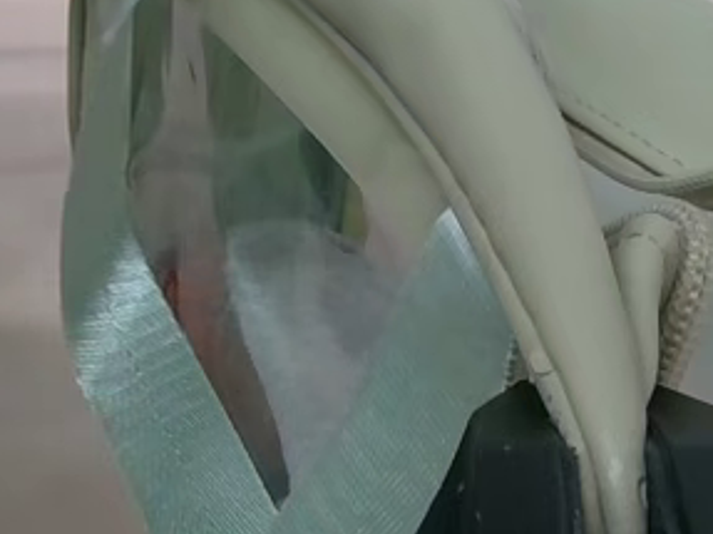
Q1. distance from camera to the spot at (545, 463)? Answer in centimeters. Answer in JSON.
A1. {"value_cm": 7.2}

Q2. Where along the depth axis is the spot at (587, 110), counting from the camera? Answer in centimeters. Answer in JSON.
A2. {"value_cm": 12.7}

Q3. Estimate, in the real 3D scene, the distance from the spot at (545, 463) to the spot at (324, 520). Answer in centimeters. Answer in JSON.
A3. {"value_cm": 4.6}

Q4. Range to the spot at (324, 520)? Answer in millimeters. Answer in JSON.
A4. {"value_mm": 111}

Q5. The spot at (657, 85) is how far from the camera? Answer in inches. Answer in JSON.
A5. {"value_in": 5.0}

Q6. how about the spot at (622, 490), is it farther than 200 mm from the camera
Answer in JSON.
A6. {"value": false}

